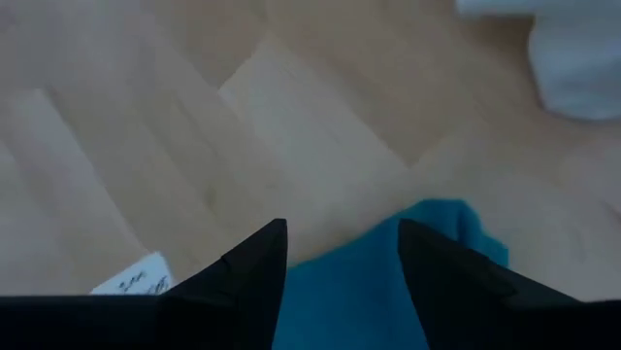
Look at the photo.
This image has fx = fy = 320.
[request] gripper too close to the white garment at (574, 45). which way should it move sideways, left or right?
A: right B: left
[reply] B
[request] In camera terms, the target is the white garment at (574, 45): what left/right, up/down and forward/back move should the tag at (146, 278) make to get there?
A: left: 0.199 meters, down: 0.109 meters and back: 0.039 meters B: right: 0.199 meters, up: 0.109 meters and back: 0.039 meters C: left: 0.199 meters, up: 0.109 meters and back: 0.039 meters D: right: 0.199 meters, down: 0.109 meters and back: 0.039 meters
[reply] B
